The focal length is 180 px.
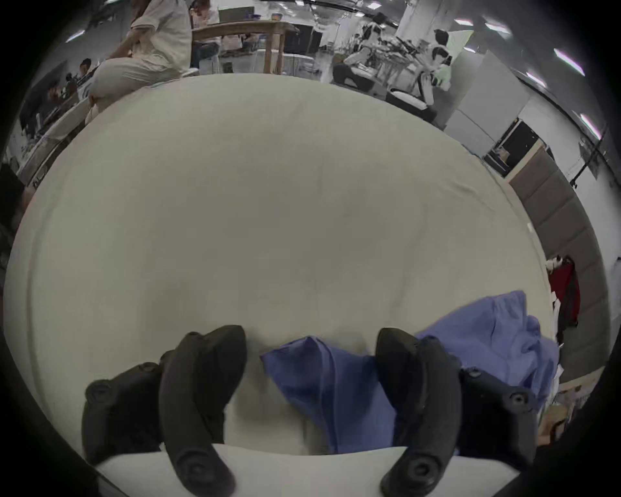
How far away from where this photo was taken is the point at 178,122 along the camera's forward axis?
19.0 centimetres

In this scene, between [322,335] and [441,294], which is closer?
[322,335]

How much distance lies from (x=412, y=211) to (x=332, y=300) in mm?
140

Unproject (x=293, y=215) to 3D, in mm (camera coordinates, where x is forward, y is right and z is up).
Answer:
(146, -14, 27)

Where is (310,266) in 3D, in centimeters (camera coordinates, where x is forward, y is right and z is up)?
(12.9, 0.0, -1.2)

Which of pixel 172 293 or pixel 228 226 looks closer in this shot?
pixel 172 293

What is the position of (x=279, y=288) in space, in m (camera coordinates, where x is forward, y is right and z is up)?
(0.117, -0.021, -0.026)

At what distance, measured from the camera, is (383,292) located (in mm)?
130

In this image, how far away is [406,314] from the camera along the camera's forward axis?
12.5 centimetres

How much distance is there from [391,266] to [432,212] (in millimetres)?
114

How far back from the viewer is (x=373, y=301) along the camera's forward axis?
0.411 feet

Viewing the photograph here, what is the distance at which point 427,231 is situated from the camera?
6.88 inches

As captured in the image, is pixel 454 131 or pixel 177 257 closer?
pixel 177 257

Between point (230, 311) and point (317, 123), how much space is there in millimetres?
272

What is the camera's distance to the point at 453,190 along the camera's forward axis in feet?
0.81

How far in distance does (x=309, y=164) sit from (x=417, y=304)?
16.9 cm

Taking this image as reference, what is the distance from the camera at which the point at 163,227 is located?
0.383 feet

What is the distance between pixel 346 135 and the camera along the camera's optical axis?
0.24 metres

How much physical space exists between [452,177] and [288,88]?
15.90 inches

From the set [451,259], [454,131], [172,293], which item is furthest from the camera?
[454,131]

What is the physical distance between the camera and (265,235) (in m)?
0.13

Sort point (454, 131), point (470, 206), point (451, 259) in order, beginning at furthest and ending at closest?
point (454, 131)
point (470, 206)
point (451, 259)

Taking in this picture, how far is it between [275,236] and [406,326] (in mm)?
121
